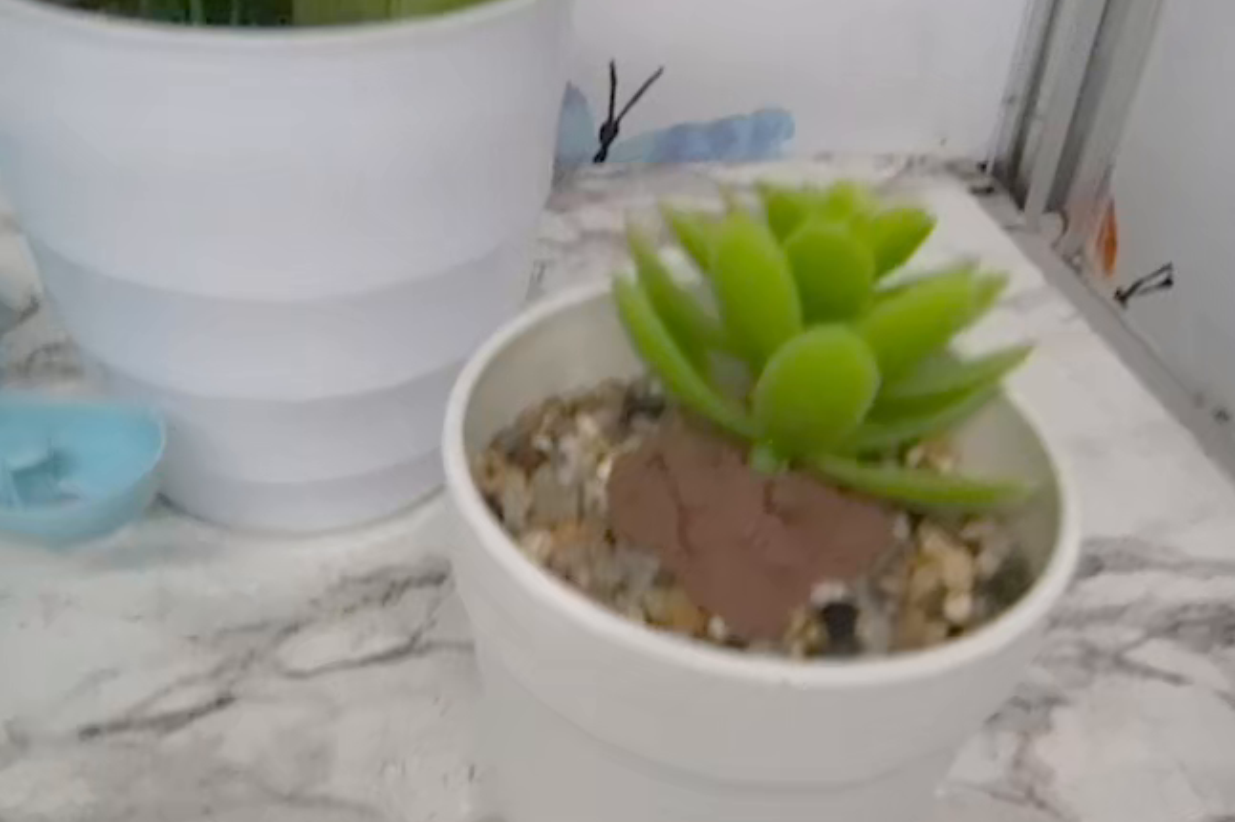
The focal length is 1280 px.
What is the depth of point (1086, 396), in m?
0.363
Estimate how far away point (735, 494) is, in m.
0.187
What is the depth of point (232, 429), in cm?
27.2
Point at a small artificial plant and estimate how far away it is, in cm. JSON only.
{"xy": [809, 356], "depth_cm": 16.2}
